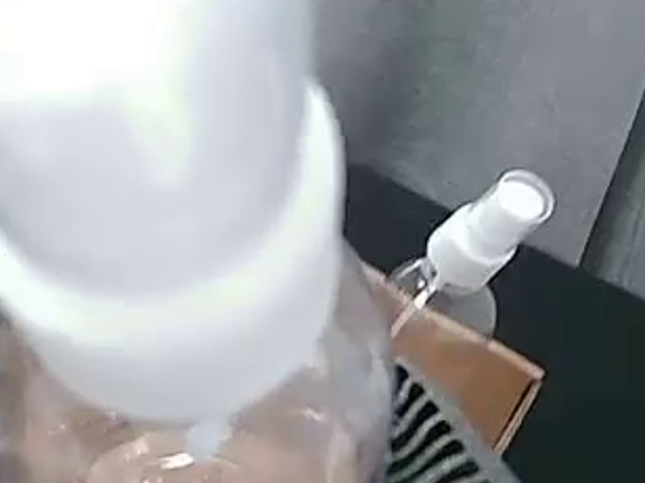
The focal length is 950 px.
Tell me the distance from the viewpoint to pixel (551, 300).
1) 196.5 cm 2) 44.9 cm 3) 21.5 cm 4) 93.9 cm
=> 2
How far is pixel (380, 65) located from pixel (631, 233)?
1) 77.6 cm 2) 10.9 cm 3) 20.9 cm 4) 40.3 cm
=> 3
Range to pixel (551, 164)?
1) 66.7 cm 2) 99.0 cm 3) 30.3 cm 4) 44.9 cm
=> 1
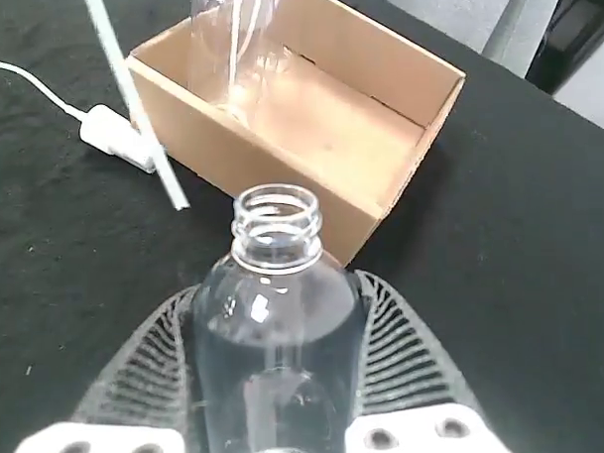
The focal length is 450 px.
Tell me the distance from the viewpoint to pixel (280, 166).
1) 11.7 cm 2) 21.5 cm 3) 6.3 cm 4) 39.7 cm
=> 2
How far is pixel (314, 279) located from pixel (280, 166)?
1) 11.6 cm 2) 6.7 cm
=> 1
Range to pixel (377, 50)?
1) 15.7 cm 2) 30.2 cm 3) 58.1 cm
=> 2
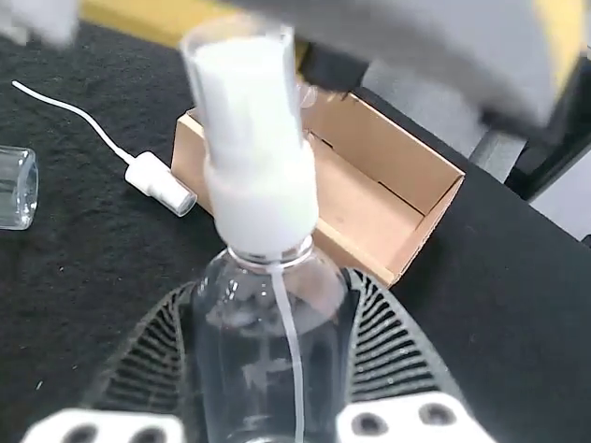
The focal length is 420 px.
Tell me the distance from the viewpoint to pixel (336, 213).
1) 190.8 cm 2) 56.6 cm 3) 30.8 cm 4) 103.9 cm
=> 3
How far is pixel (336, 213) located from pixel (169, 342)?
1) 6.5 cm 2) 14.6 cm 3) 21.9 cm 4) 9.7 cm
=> 3
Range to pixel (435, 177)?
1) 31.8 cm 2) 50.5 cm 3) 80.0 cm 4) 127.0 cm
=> 1
